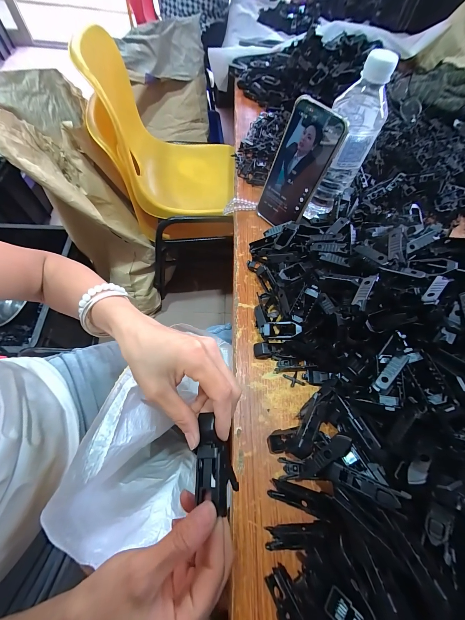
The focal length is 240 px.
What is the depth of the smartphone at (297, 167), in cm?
36.3
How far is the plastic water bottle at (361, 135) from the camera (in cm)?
35.4
